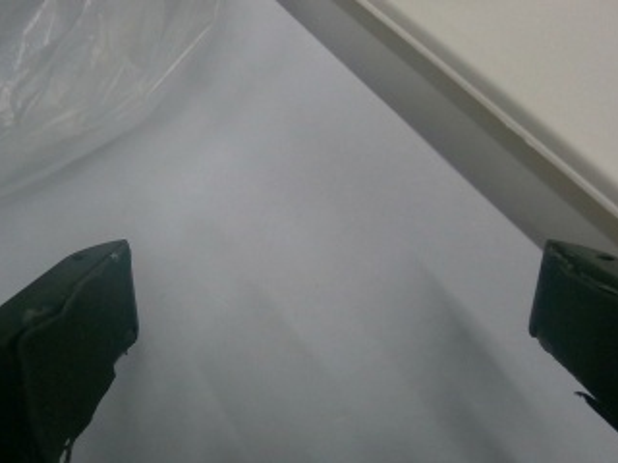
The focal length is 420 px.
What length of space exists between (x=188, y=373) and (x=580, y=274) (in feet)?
0.304

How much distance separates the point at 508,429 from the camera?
11.3 cm

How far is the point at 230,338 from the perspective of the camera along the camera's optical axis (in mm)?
117

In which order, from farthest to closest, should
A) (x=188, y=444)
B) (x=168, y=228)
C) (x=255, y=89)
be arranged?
(x=255, y=89), (x=168, y=228), (x=188, y=444)

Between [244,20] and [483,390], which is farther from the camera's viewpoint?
[244,20]

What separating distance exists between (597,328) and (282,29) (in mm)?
148

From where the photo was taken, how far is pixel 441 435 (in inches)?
4.35

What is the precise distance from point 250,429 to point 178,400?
0.020 metres

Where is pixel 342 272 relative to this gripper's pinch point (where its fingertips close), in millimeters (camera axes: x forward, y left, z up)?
(14, -5, -6)

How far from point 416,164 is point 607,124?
0.072 m

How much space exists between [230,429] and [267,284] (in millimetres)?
40

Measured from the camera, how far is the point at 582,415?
114mm

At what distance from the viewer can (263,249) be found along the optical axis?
0.128 m

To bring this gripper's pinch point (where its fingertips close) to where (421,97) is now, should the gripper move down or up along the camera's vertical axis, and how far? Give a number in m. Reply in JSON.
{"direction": "up", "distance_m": 0.052}

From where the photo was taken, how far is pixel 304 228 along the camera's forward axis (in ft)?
0.432

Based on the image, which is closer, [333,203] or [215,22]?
[333,203]

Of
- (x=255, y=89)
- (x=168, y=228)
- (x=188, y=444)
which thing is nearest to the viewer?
(x=188, y=444)

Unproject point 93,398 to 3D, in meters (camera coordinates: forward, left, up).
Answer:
(0.066, 0.035, -0.027)

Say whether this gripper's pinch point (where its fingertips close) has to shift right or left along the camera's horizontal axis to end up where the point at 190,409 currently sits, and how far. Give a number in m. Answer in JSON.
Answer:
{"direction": "left", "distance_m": 0.036}

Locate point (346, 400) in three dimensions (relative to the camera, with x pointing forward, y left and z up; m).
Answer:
(0.112, -0.010, -0.045)

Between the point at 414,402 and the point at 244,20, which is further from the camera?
the point at 244,20

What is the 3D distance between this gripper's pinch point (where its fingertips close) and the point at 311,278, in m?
0.015

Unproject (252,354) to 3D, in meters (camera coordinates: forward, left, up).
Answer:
(0.115, 0.016, -0.034)

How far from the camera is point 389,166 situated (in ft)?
0.466

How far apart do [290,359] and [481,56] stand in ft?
0.442

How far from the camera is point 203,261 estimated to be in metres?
0.126

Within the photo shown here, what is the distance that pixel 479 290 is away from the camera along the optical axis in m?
0.126
